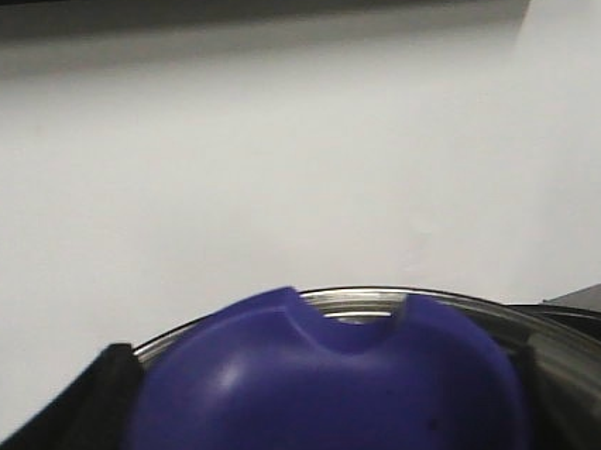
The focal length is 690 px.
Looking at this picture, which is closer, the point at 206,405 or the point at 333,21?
the point at 206,405

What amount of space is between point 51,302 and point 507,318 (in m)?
0.326

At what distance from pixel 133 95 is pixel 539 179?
34.5cm

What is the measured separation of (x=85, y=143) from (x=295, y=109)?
0.445ft

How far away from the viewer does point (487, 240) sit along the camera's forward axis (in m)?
0.579

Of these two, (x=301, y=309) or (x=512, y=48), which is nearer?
(x=301, y=309)

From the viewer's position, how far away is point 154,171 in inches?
17.11

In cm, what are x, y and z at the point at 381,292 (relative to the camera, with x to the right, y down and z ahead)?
(2.3, 1.9, 19.3)

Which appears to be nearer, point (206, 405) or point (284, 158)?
point (206, 405)

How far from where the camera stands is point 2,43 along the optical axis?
373 millimetres

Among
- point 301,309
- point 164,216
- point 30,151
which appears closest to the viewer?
point 301,309

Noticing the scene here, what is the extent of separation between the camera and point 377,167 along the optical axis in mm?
506

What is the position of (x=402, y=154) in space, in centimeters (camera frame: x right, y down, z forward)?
(7.6, -5.2, 51.1)

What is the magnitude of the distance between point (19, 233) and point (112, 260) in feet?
0.189

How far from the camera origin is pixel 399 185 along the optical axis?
0.521 metres

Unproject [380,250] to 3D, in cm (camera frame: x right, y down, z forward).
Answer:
(6.2, 2.0, 53.5)

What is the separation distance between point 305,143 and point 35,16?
18.3 centimetres

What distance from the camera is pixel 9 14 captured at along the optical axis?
37.0 centimetres

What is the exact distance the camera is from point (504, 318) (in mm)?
188

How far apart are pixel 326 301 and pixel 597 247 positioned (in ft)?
1.728

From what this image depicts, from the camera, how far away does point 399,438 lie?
0.097 metres

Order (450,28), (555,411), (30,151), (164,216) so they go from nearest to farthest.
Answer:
(555,411), (30,151), (164,216), (450,28)

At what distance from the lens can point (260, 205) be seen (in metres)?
0.476
